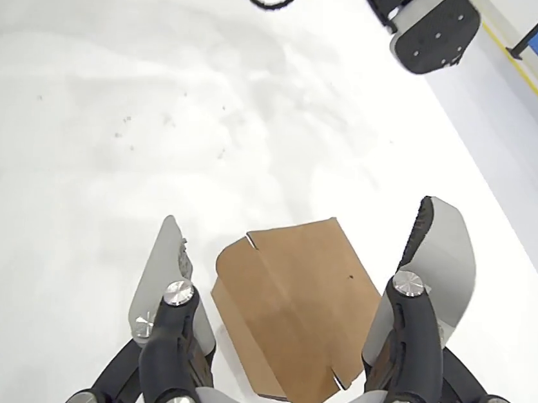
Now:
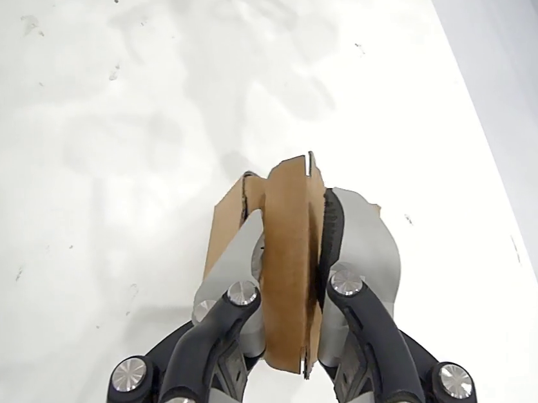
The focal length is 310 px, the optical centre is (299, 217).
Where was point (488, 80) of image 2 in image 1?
[499, 178]
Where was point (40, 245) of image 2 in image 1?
hidden
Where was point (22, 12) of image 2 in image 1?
[162, 113]
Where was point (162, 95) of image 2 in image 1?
[253, 174]
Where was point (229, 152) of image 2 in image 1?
[299, 217]
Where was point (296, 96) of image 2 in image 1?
[348, 178]
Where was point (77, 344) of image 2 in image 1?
hidden
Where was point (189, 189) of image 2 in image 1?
hidden
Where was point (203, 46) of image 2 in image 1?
[282, 141]
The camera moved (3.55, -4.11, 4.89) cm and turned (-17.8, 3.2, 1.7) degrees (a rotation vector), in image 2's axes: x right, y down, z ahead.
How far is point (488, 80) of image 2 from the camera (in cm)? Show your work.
Match in image 1: (499, 178)
Lens distortion: too large to triangulate
Depth: about 141.3 cm
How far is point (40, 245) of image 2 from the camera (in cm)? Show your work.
Match in image 1: hidden, so can't triangulate
Depth: about 18.3 cm
